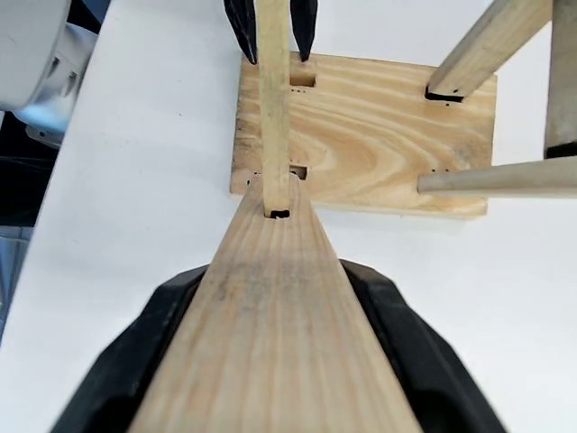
**Question:** For this image, is point (168, 121) less than 0.31 m away from the camera? (yes/no)
**Answer:** yes

**Question:** Compute the depth of point (26, 279) in camera coordinates. Answer in m.
**Answer:** From where the picture was taken, point (26, 279) is about 0.233 m away.

**Question:** If I drew a straight line from point (122, 187) to point (297, 167), how long would it be (m)?
**Answer:** Going straight from point (122, 187) to point (297, 167) covers 0.155 m.

**Question:** How far does point (238, 147) lie from the point of view of this shot (m)?
**Answer:** The picture puts point (238, 147) at a depth of 0.220 m.

**Question:** depth from camera for point (297, 167)
Answer in m.
**Answer:** From the viewpoint of this photo, point (297, 167) is 0.222 m away.

**Question:** Say the depth of point (391, 177). Answer in m.
**Answer:** The camera sees point (391, 177) at a depth of 0.219 m.

